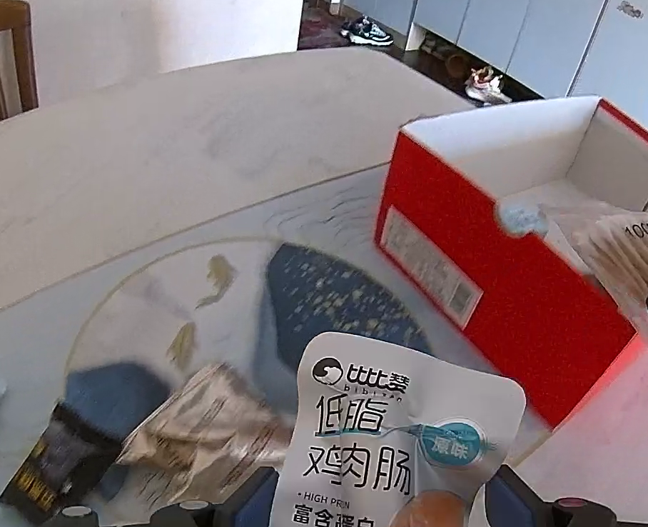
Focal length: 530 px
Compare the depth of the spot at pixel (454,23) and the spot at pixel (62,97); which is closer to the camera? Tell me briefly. The spot at pixel (62,97), by the look of it.
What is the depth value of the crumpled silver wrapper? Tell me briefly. About 26.5 cm from the camera.
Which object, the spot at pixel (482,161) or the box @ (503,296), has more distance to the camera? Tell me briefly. That's the spot at pixel (482,161).
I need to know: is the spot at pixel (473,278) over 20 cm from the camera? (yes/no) yes
